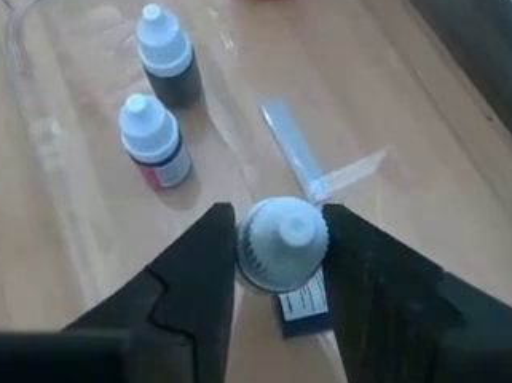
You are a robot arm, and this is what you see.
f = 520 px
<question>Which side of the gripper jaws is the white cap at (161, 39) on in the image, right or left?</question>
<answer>left</answer>
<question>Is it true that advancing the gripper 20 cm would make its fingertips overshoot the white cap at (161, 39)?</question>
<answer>yep</answer>
